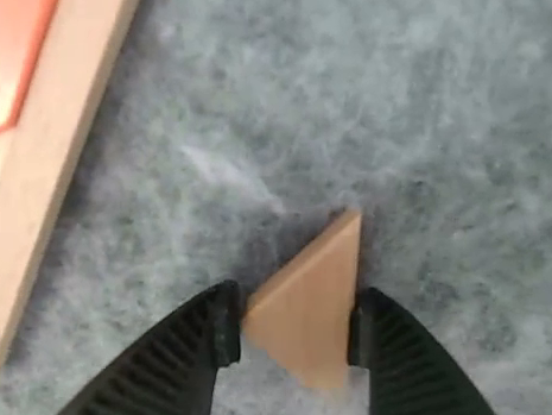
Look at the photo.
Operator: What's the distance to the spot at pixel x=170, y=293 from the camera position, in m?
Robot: 0.121 m from the camera.
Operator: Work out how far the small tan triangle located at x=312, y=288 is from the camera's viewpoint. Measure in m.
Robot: Somewhere near 0.112 m.
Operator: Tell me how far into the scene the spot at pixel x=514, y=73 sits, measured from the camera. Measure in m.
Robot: It's 0.104 m away.
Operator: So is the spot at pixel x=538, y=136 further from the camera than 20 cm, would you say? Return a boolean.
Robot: False
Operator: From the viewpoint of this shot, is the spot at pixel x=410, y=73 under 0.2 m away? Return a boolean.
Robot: True
